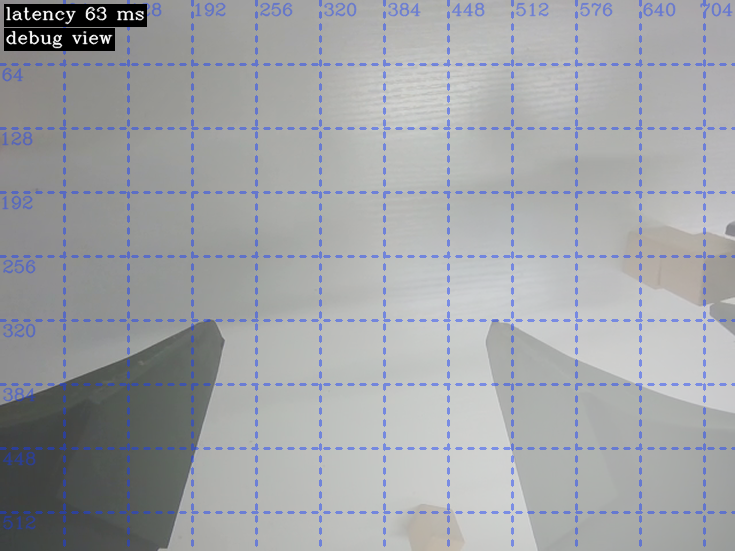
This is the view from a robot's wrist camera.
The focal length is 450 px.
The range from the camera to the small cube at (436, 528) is 33.6 centimeters.
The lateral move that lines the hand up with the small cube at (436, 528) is 5.6 centimeters to the right.
